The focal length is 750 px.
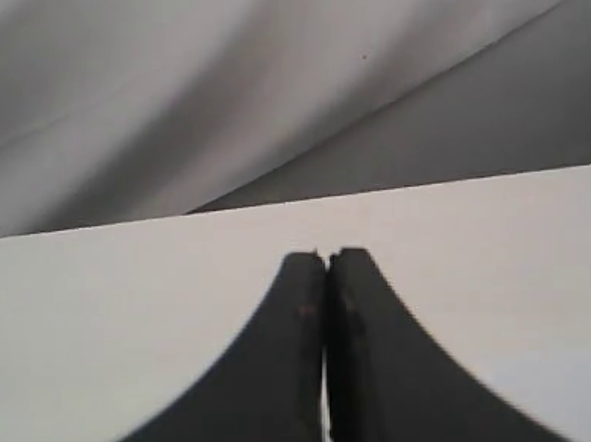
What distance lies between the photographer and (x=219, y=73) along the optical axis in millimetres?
958

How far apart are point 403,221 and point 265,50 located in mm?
381

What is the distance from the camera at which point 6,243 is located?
0.709 m

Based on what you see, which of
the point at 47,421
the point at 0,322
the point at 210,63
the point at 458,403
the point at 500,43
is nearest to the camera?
the point at 458,403

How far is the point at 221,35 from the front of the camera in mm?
933

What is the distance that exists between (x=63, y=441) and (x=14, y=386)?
0.072m

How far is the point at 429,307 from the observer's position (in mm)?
555

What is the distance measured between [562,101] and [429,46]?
0.239 m

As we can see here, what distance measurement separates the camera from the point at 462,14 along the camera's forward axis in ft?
3.290

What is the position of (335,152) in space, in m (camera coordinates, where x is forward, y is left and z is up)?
(1.054, -0.056, 0.097)

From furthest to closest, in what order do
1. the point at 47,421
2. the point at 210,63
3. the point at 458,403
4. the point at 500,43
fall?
the point at 500,43
the point at 210,63
the point at 47,421
the point at 458,403

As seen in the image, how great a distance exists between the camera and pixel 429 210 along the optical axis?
0.695m

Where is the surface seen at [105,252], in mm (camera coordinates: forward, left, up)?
(676, 167, -27)

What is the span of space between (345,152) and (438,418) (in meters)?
0.995

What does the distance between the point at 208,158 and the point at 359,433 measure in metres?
0.954

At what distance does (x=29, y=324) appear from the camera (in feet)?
1.914

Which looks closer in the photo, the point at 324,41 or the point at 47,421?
the point at 47,421

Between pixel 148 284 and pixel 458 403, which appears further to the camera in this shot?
pixel 148 284

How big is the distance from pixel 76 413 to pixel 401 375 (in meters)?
0.443

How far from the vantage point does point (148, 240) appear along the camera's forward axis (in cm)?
69.0

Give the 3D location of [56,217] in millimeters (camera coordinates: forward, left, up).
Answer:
(971, 302, 5)

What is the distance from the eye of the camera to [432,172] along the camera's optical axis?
3.621 ft

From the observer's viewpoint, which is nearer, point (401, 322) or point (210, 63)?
point (401, 322)
